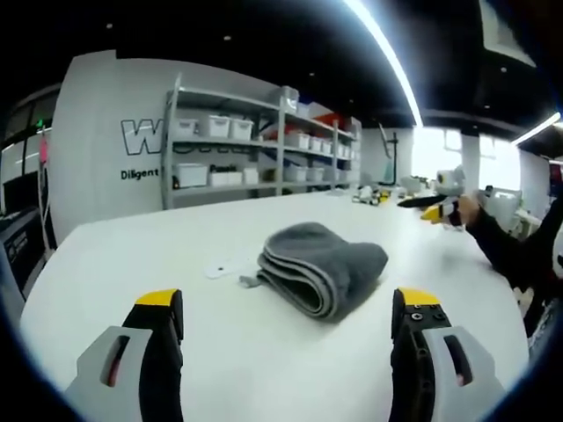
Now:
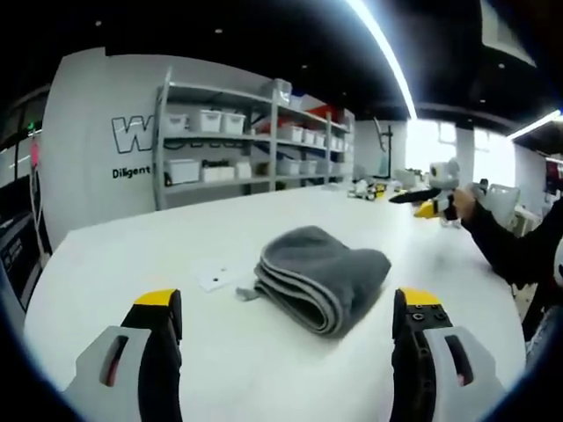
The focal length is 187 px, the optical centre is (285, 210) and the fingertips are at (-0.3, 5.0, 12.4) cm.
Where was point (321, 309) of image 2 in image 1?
[317, 290]
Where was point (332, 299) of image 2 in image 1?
[328, 281]
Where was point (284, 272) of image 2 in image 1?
[285, 258]
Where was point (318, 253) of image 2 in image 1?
[318, 244]
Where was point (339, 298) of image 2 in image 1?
[335, 280]
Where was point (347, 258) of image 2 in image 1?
[346, 249]
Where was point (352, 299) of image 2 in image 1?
[348, 284]
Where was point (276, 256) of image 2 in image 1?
[279, 246]
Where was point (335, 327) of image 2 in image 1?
[331, 310]
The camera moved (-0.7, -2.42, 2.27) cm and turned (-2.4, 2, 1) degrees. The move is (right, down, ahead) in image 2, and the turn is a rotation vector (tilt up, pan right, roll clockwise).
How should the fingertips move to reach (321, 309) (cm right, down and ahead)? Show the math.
Same point in image 1: (317, 290)
Lens distortion: too large to triangulate
Depth ~ 18.0 cm
Right of the camera ~ 3.9 cm
Down from the camera ~ 10.7 cm
From the fingertips = (right, down, depth) - fingertips = (3.9, 10.7, 18.0) - (-0.3, 5.0, 12.4) = (4.2, 5.7, 5.6) cm
Would closing now pinch that exact spot? no
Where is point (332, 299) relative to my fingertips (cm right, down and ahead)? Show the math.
Same point in image 1: (328, 281)
Lens distortion: too large to triangulate
Depth ~ 17.8 cm
Right of the camera ~ 5.0 cm
Down from the camera ~ 9.4 cm
From the fingertips = (right, down, depth) - fingertips = (5.0, 9.4, 17.8) - (-0.3, 5.0, 12.4) = (5.3, 4.4, 5.4) cm
Would closing now pinch that exact spot? no
